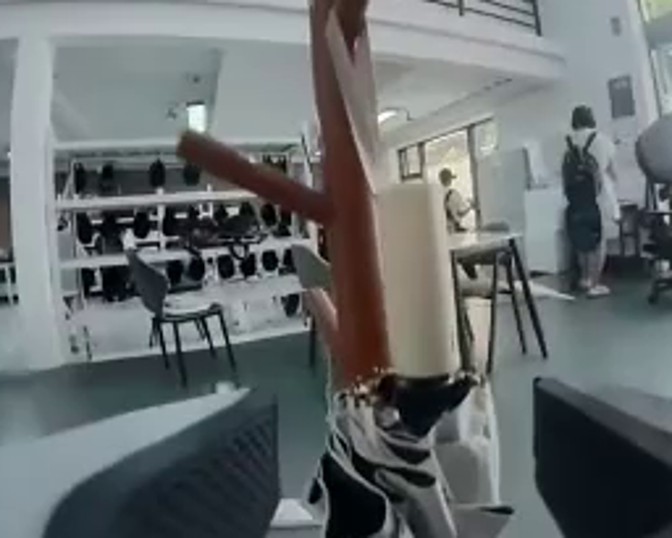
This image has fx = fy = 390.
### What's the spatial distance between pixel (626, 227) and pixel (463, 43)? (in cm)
Approximately 252.3 cm.

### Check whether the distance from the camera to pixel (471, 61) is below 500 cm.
Yep.

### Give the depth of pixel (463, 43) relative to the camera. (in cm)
Approximately 335.2 cm.

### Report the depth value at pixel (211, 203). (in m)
Approximately 3.214 m.

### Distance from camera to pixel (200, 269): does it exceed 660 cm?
Nope.

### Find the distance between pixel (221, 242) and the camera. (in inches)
Approximately 116.5 in.

